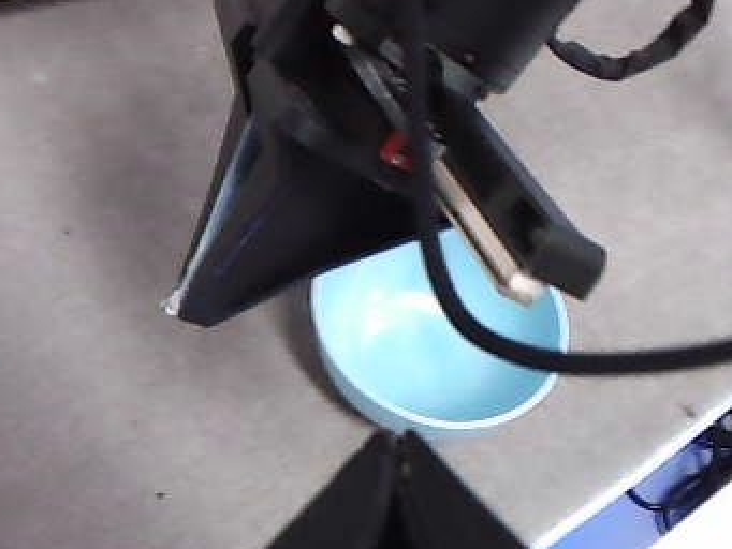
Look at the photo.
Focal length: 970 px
(1) What's the distance to the spot at pixel 670,251 from the camera position?
Solution: ~56.3 cm.
(2) Does the gap between the lens and the spot at pixel 192,282 exceed 21 cm?
Solution: Yep.
(3) How much farther off is the spot at pixel 612,239 than the spot at pixel 174,475?
Solution: ~12.4 cm.
(4) So is the spot at pixel 305,234 further from the camera than 53 cm, would you say?
Solution: Nope.
(5) Does the spot at pixel 451,513 lie beyond 5.5 cm of the camera?
Solution: Yep.
(6) Depth estimate for the spot at pixel 593,134, please.
Solution: ~60.2 cm.
(7) Give the 3D distance separating the spot at pixel 174,475 and the spot at pixel 451,513.
Solution: ~35.1 cm.
